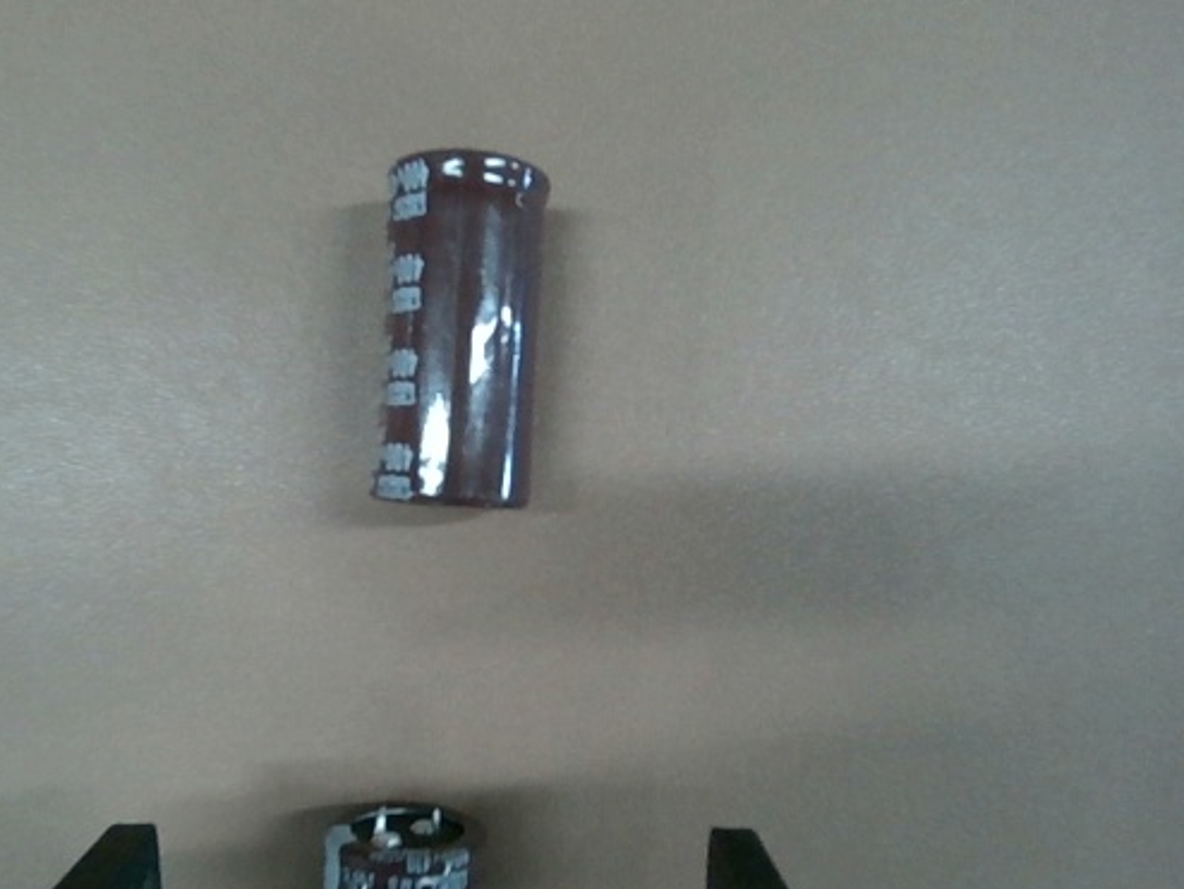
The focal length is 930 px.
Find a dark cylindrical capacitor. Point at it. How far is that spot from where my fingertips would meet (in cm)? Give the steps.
Where the fingertips would meet: pixel (433, 879), depth ~ 16.4 cm
Dark cylindrical capacitor: pixel (466, 207), depth ~ 15.9 cm
Ahead = object depth - fingertip depth = 15.9 - 16.4 = -0.5 cm
Right of the fingertips ~ 0.6 cm
Down from the fingertips ~ -11.7 cm
Straight-line distance = sqrt(ahead**2 + right**2 + down**2) = sqrt((-0.5)**2 + 0.6**2 + (-11.7)**2) = 11.7 cm
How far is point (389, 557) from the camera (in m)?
0.19
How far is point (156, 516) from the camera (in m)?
0.19
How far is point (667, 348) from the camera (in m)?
0.19
